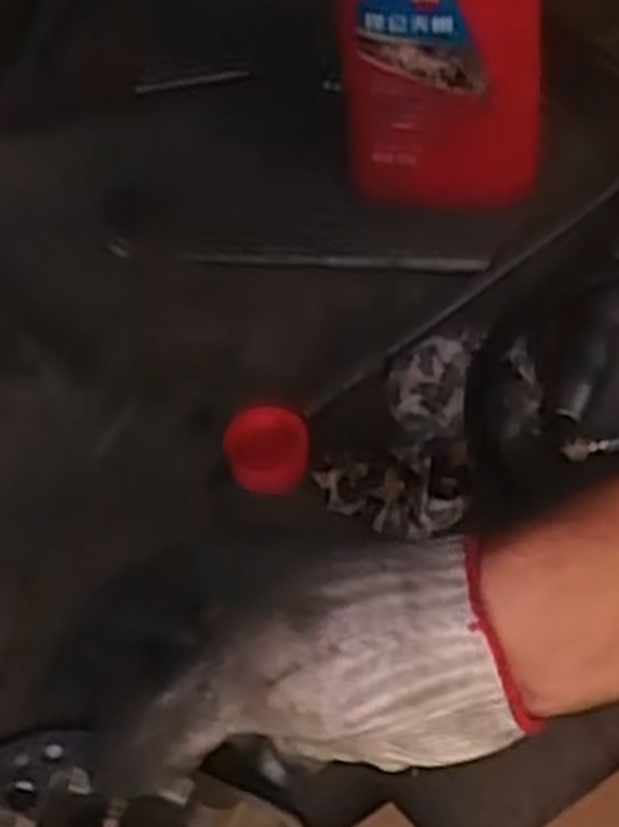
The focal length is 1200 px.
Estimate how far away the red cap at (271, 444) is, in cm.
64.1
